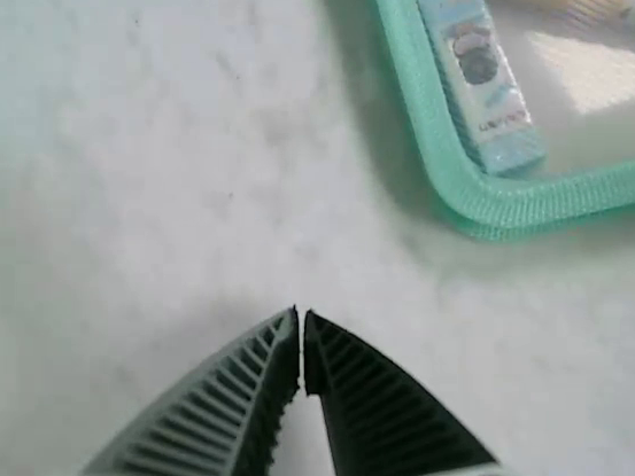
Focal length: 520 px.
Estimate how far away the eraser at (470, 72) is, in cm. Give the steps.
Real size ≈ 1.9 cm
Edges: (444, 84), (505, 58)
Size in pixels = √((505 − 444)² + (84 − 58)²) = 66 px
Depth = focal length × real size ÷ size in pixels = 520 × 1.9 ÷ 66 = 15.0 cm
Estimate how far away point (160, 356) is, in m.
0.15
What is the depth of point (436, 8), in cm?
16.1
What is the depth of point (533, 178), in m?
0.15
